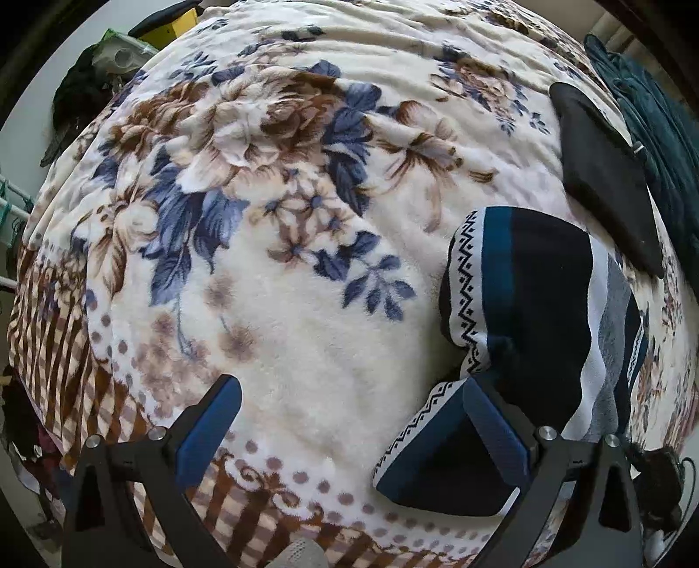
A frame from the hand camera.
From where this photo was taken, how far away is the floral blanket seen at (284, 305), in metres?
0.178 m.
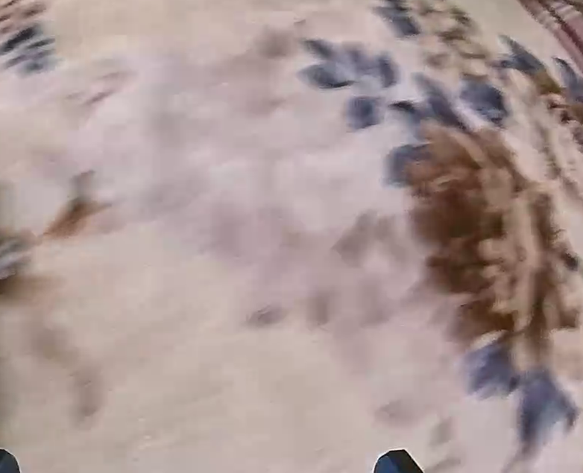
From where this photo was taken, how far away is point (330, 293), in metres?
0.211 m.
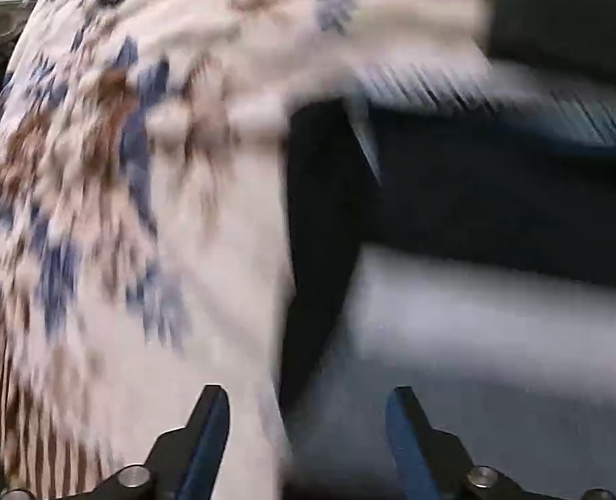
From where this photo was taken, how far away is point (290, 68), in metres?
0.270 m.
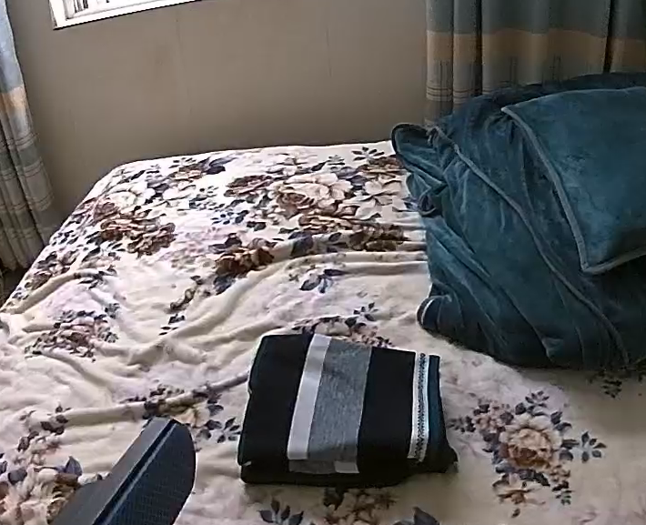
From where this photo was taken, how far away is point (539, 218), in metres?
0.901 m.
